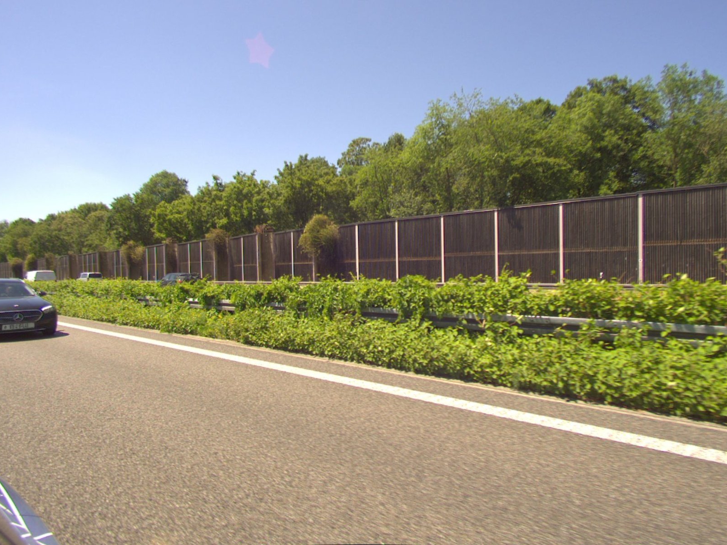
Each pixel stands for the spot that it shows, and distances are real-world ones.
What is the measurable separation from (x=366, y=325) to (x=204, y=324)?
568 cm

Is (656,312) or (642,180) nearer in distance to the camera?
(656,312)

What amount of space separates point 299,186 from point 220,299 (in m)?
29.6

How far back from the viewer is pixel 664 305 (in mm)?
5931

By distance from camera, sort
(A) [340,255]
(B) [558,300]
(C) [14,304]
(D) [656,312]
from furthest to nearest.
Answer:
1. (A) [340,255]
2. (C) [14,304]
3. (B) [558,300]
4. (D) [656,312]

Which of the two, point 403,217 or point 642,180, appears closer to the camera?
point 403,217

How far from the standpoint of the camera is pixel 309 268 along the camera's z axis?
3960 cm

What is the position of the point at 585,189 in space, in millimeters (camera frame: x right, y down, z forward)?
(19079, -6982, 38962)

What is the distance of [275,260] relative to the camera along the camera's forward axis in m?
45.1

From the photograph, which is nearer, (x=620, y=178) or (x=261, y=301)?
(x=261, y=301)

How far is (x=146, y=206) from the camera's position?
2673 inches

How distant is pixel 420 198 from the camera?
1479 inches

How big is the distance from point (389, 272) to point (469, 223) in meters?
7.49

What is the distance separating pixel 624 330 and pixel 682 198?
817 inches

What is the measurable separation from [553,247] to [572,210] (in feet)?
7.50

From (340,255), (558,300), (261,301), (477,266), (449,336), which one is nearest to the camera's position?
(558,300)

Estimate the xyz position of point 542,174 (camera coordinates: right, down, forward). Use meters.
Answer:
(11.06, -5.90, 27.95)

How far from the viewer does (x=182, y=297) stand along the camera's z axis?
1416cm

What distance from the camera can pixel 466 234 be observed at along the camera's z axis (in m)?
30.2

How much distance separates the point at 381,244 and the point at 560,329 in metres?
28.6

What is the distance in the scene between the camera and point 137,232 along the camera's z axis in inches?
2674

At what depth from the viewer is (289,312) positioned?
10809 mm

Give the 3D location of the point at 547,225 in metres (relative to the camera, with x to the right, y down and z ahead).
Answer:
(10.86, -2.69, 26.71)
